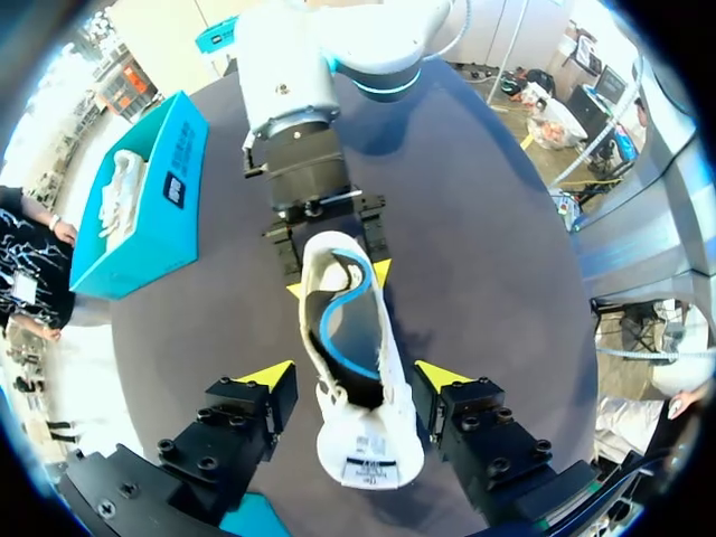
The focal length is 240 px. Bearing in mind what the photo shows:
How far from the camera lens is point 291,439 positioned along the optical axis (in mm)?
261

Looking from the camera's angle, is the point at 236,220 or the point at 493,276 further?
the point at 236,220

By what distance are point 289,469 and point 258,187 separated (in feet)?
1.46

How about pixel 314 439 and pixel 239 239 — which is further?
pixel 239 239

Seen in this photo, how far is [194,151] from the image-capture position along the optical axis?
1.130 feet

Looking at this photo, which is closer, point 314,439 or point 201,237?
point 314,439

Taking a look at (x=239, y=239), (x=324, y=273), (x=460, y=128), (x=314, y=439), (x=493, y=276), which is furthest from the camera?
(x=460, y=128)

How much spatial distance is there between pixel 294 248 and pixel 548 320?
1.257ft

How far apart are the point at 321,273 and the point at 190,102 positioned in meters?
0.50

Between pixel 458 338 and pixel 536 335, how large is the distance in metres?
0.14

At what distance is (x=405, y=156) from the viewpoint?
348 mm

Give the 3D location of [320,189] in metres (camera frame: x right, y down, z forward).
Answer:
(-0.025, -0.060, 0.160)

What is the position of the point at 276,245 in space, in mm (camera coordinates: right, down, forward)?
(-86, -31, 247)

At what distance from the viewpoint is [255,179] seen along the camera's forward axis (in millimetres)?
355

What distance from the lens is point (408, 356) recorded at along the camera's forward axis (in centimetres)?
28.1

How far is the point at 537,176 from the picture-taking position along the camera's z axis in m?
0.33

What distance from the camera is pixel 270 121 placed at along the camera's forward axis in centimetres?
17.3

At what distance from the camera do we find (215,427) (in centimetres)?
5.5

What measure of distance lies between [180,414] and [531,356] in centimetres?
57.9

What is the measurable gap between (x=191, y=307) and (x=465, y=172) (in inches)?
19.55

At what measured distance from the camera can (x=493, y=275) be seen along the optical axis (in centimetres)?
29.7

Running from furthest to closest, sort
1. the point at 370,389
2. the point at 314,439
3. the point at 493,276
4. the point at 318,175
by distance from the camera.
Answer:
the point at 493,276 → the point at 314,439 → the point at 370,389 → the point at 318,175

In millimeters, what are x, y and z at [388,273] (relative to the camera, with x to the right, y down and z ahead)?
(43, -1, 306)
